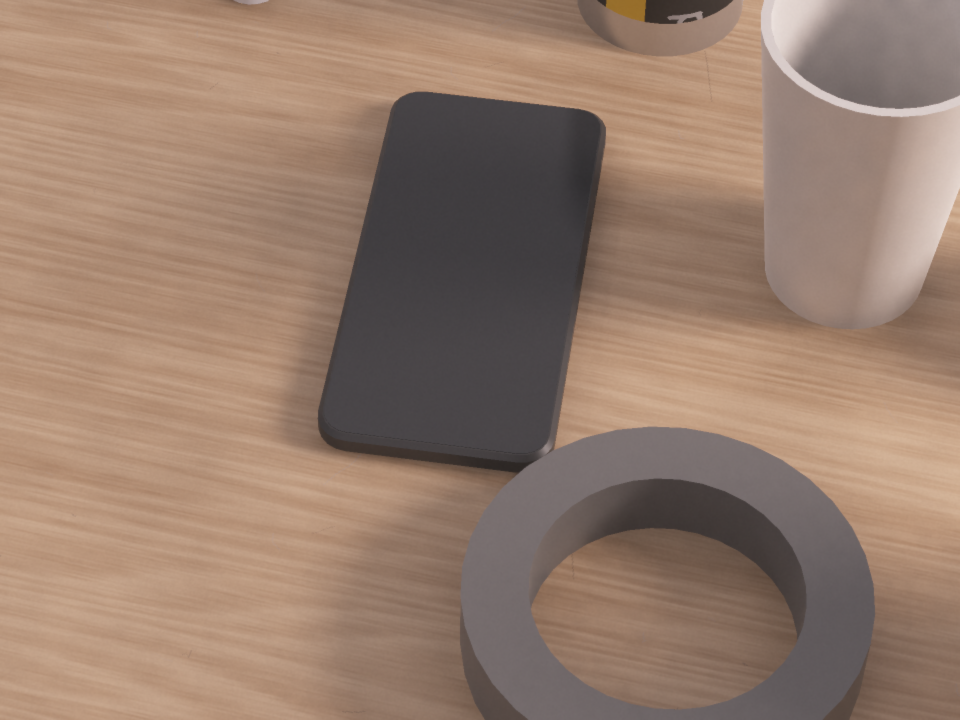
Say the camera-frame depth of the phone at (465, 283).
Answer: About 81.0 cm
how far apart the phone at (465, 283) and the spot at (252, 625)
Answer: About 13.4 cm
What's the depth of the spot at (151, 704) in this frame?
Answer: About 72.3 cm
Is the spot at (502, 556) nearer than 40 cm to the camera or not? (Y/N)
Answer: N
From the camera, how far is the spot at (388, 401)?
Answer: About 78.0 cm
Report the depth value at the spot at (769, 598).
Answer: About 74.7 cm
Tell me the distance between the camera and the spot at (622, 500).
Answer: About 74.9 cm
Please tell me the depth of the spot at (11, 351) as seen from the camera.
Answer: About 80.2 cm
